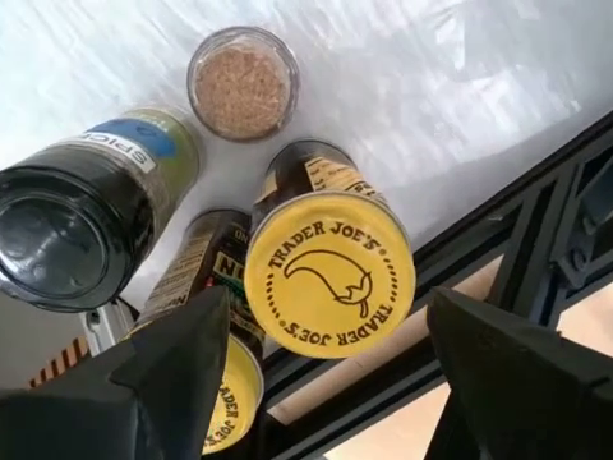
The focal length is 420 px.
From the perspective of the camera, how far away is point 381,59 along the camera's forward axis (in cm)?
18.8

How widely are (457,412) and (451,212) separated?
11.7 cm

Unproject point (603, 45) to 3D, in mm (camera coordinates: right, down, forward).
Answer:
(135, -84, 189)

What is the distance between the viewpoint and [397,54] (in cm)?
18.7

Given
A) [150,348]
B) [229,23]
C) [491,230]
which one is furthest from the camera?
[491,230]

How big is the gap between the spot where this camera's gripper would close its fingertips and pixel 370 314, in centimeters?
1.6

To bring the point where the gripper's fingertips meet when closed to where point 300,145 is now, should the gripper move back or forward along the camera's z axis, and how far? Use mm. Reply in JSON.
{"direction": "forward", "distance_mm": 89}

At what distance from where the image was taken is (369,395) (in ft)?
0.84

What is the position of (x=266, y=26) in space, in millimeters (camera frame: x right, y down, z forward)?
(-18, -89, 180)

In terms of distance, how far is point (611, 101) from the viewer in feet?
0.66

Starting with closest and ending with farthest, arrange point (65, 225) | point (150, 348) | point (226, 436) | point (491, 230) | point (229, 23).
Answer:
1. point (150, 348)
2. point (65, 225)
3. point (226, 436)
4. point (229, 23)
5. point (491, 230)

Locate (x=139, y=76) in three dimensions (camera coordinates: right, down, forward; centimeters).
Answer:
(-7.6, -7.0, 18.6)

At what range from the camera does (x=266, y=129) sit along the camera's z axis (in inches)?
5.62

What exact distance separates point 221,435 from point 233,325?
0.04 meters

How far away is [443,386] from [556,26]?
8.05 inches

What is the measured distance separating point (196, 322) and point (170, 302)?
6.5 cm

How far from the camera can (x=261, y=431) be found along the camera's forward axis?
268 millimetres

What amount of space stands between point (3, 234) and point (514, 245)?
186mm

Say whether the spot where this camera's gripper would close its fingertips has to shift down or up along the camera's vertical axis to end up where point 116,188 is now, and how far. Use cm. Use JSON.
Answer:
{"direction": "up", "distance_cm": 3.0}

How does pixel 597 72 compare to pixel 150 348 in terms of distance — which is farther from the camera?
pixel 597 72

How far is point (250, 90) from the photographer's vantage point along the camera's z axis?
0.14 m

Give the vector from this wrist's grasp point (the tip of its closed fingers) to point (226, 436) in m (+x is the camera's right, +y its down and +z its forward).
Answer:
(-0.033, 0.048, 0.022)

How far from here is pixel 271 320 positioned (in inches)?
4.79

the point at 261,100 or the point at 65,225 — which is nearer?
the point at 65,225

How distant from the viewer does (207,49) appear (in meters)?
0.14

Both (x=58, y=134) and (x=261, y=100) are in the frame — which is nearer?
(x=261, y=100)

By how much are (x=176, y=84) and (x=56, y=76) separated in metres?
0.06
